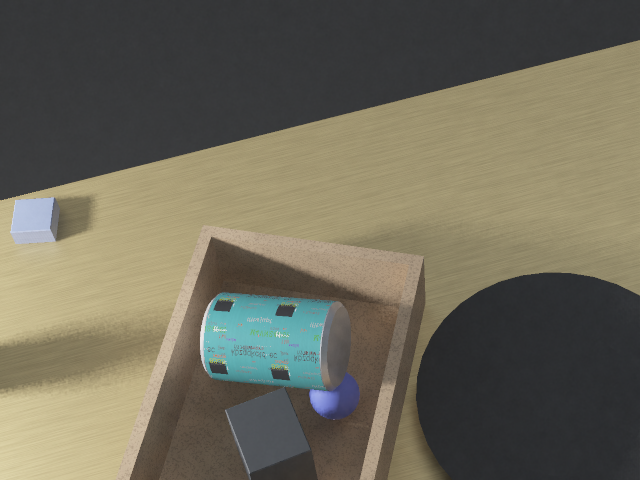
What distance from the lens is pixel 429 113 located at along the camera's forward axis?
1290 mm

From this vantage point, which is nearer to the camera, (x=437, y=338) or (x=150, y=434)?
(x=150, y=434)

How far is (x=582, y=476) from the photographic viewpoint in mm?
1047

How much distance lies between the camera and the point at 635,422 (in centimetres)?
107.1

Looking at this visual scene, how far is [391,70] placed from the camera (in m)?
2.20

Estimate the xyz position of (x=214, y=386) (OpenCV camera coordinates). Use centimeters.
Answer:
(-9.3, 12.9, 112.7)

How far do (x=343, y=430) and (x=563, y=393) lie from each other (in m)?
0.19

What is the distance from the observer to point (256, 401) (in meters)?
1.03

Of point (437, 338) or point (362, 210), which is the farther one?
point (362, 210)

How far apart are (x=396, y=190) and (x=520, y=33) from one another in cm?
106.7

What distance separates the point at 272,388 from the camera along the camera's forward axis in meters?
1.12

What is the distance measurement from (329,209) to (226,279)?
0.409ft

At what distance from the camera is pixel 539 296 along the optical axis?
3.739 ft

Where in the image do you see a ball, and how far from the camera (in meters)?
(337, 399), 1.067 meters

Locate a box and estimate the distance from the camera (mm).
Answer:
(271,439), 1010 mm

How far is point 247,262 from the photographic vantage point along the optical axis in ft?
3.79

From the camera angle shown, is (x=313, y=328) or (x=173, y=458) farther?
(x=173, y=458)

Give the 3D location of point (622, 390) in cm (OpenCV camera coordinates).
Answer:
(25.8, 12.8, 108.9)

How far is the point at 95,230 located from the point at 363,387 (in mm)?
318
